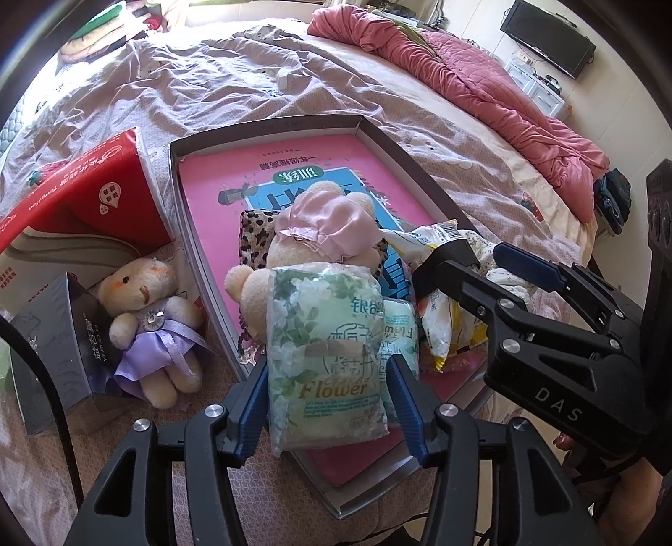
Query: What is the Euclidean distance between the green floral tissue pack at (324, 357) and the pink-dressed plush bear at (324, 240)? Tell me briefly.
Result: Estimated: 6.3 cm.
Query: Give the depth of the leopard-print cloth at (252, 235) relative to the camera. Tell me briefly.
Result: I'd estimate 16.1 cm.
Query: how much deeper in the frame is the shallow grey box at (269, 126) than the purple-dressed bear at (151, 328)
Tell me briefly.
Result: It's 9.8 cm farther away.
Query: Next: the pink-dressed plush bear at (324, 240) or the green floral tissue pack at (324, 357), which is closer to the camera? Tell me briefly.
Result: The nearer one is the green floral tissue pack.
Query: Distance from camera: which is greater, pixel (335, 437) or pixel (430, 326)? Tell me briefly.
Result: My answer is pixel (430, 326).
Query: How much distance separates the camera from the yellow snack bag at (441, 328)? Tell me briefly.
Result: Roughly 13.4 cm.
